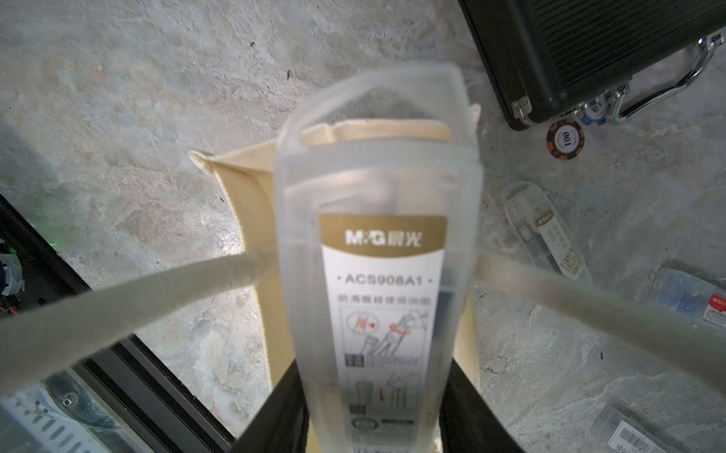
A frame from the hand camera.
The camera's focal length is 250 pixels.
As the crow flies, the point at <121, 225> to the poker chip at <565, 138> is 18.2 in.
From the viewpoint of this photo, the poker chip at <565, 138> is 10.8 in away.
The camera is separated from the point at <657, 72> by 10.9 in.
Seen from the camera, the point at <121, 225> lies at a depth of 9.8 in.
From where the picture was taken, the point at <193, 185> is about 9.9 in away.
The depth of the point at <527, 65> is 8.2 in.
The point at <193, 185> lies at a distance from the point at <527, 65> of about 12.5 in.
